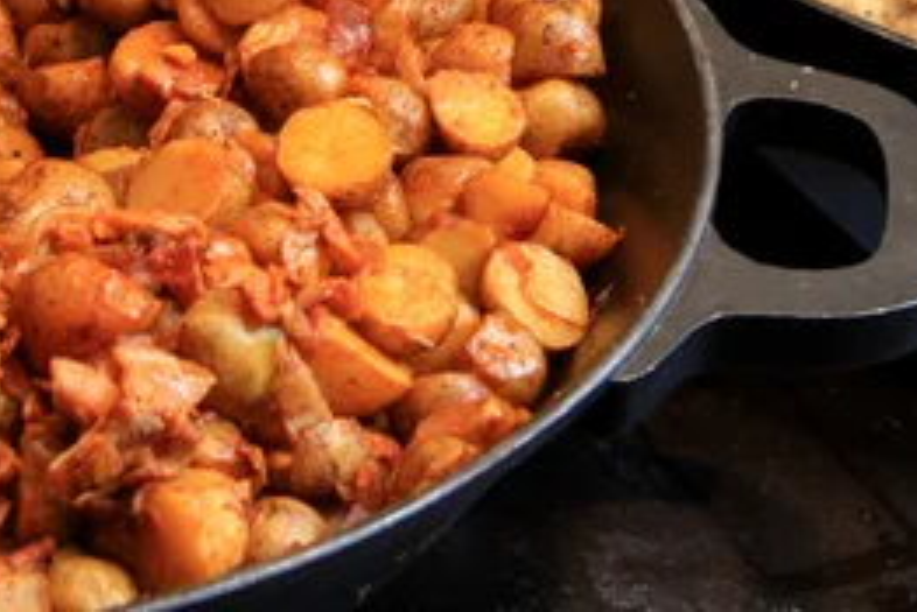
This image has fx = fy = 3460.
How much distance separates the camera from the pan handle seen at (810, 299)? I need it in meters. Format: JSON
Answer:
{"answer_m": 1.21}
